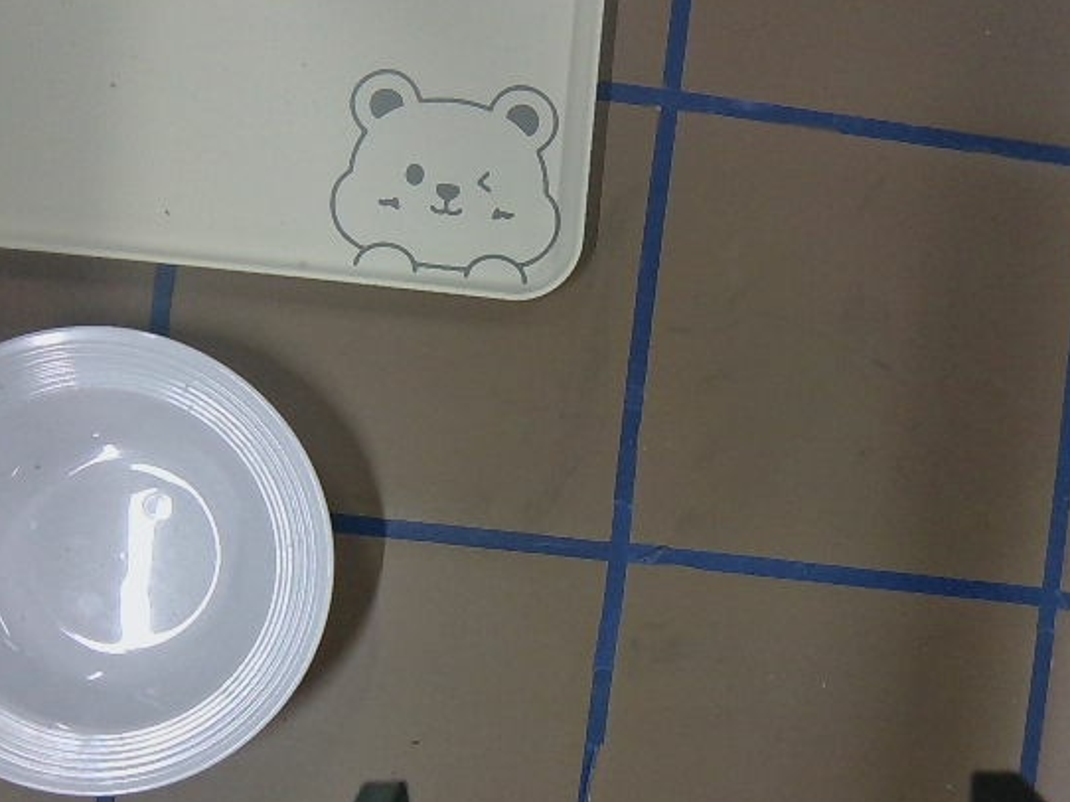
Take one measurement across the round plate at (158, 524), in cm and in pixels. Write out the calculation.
True span: about 21.9 cm
Edges: (156, 336), (156, 785)
Span in the image = 785 - 336 = 449 px
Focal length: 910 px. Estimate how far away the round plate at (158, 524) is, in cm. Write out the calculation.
Distance = focal length * true span / span in the image = 910 * 21.9 / 449 = 44.4 cm
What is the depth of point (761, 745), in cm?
49.4
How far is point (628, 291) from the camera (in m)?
0.483
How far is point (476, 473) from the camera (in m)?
0.479
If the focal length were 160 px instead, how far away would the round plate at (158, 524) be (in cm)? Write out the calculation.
Distance = focal length * true span / span in the image = 160 * 21.9 / 449 = 7.8 cm
